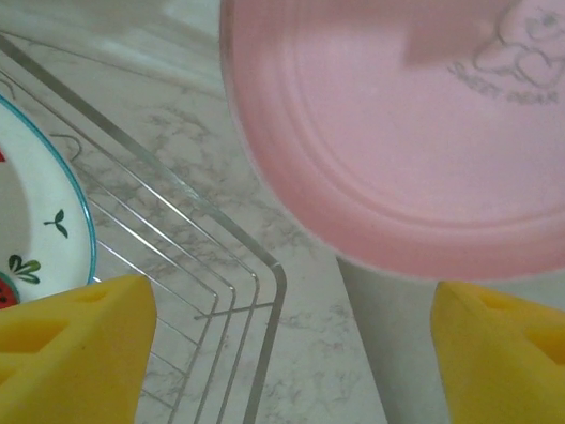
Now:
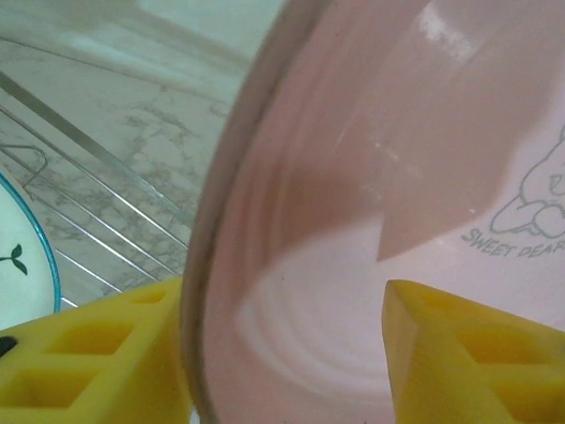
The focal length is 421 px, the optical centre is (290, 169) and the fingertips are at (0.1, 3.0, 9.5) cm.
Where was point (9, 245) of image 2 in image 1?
[53, 210]
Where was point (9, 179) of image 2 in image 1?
[55, 145]
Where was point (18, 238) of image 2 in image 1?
[61, 204]
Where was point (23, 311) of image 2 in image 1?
[63, 272]
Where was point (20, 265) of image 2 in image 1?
[62, 228]
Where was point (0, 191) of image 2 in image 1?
[48, 157]
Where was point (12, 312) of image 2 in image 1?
[53, 273]
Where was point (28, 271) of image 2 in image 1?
[68, 234]
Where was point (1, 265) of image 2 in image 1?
[46, 228]
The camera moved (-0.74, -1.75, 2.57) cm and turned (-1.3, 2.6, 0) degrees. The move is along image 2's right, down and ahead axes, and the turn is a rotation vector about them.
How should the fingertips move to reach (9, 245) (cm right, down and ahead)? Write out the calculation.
Match in image 1: (53, 210)
Lens distortion: small
Without the rotation = (53, 210) rotated by (1.3, -2.6, 0) degrees = (28, 201)
Disparity in y = 201 - 245 = -44 px
Pixels from centre = 201 - 169 = 32 px
Depth = (focal length * move down - pixels from centre * move ahead) / disparity = (421 * (-1.75) - 32 * 2.57) / (-44) = (-736.75 - 82.24) / (-44) = -818.99 / (-44) = 18.6 cm
Right of the camera ~ -12.6 cm
Down from the camera ~ 3.4 cm
Offset = (right, down, depth) - fingertips = (-12.6, 3.4, 18.6) - (0.1, 3.0, 9.5) = (-12.7, 0.4, 9.1) cm
Between the fingers? no
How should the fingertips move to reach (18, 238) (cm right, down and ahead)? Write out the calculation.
Match in image 1: (61, 204)
Lens distortion: small
Without the rotation = (61, 204) rotated by (1.3, -2.6, 0) degrees = (36, 195)
Disparity in y = 195 - 238 = -43 px
Pixels from centre = 195 - 169 = 26 px
Depth = (focal length * move down - pixels from centre * move ahead) / disparity = (421 * (-1.75) - 26 * 2.57) / (-43) = (-736.75 - 66.82) / (-43) = -803.57 / (-43) = 18.7 cm
Right of the camera ~ -12.3 cm
Down from the camera ~ 3.1 cm
Offset = (right, down, depth) - fingertips = (-12.3, 3.1, 18.7) - (0.1, 3.0, 9.5) = (-12.4, 0.1, 9.2) cm
Between the fingers? no
